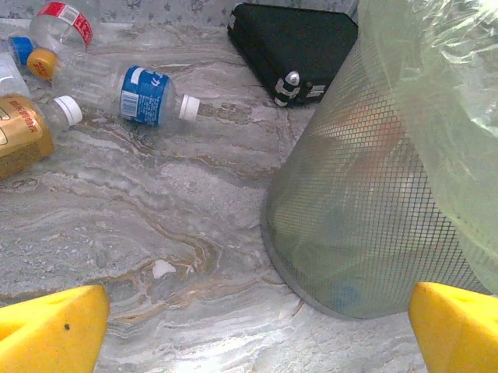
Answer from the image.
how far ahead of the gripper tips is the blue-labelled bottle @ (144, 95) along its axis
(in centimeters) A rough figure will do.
About 29 centimeters, forward only.
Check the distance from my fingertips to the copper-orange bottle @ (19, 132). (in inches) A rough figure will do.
roughly 11 inches
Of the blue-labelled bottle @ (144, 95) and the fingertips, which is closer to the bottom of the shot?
The fingertips are closer to the bottom edge than the blue-labelled bottle @ (144, 95).
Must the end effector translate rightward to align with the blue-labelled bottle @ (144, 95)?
No.
